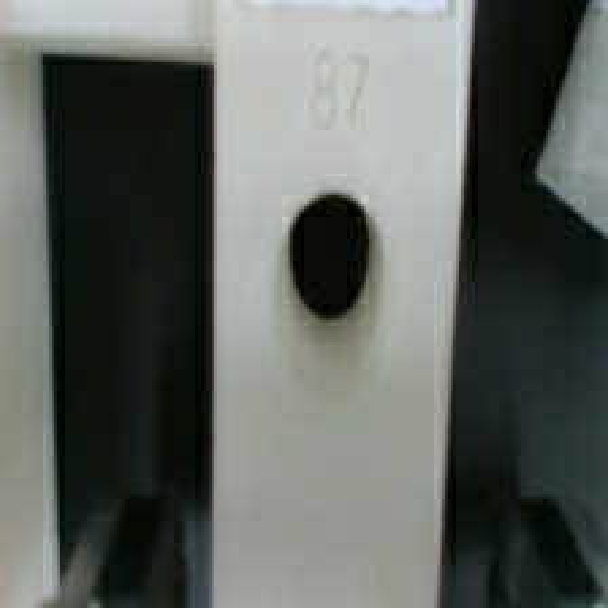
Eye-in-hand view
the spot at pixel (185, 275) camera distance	8.5 centimetres.
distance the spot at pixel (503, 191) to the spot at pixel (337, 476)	4.6 centimetres.
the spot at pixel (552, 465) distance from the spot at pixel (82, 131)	10.0 centimetres.
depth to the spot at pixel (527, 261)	8.3 centimetres.
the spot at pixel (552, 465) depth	8.7 centimetres.
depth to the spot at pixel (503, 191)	8.2 centimetres.
